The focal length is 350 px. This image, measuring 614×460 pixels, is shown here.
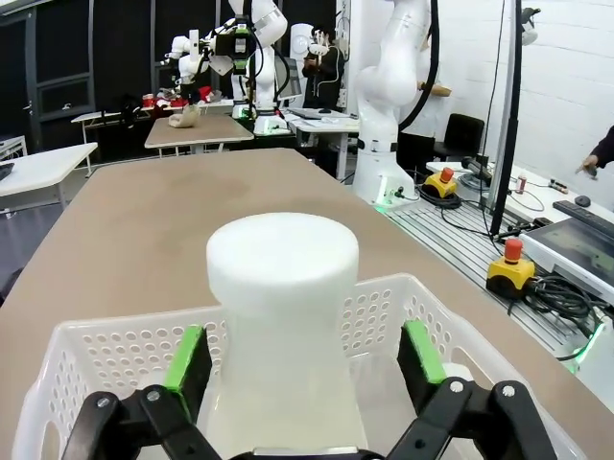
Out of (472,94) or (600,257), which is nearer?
(600,257)

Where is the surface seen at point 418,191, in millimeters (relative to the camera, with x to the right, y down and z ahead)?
(367, -146, 1071)

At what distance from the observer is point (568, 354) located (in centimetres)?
42.8

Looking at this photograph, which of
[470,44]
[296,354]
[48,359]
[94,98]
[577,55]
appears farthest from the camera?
[94,98]

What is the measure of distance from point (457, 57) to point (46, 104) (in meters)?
5.065

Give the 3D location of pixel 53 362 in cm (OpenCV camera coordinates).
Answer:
(-16.2, 8.1, 17.2)

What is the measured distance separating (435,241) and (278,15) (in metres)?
0.691

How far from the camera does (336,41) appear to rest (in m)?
4.481

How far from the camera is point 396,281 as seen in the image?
10.87 inches

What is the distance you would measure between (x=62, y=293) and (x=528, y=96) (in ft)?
10.135

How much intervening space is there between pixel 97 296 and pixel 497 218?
784mm

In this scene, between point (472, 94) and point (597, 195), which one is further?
point (472, 94)

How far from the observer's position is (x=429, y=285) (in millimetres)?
398

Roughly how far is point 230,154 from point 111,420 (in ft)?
3.074

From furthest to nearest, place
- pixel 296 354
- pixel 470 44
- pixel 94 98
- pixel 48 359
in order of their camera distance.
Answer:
1. pixel 94 98
2. pixel 470 44
3. pixel 48 359
4. pixel 296 354

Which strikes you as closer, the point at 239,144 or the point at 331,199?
the point at 331,199

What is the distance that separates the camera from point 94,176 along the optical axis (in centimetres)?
78.3

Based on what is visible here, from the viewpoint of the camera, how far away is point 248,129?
215.8 centimetres

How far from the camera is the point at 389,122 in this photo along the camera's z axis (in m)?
0.903

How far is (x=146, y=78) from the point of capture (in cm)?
380.8

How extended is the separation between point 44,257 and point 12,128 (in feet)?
16.550

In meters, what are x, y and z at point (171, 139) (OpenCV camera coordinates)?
(-0.729, -0.532, 1.759)

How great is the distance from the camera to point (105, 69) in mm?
3574
